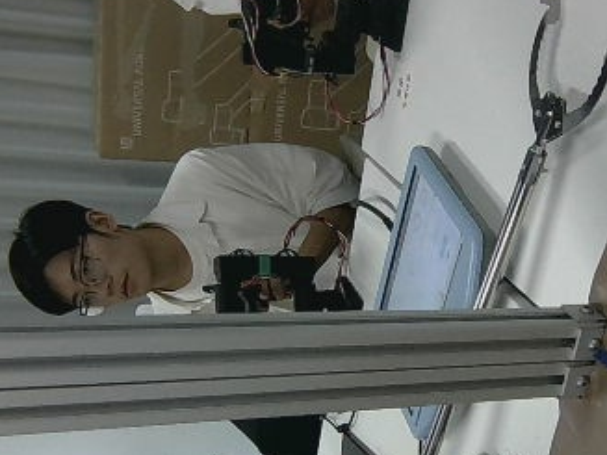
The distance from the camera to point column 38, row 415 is 19.3 inches.
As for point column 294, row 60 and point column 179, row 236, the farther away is point column 179, row 236.
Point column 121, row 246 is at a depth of 59.2 inches.
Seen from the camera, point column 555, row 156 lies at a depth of 31.0 inches.
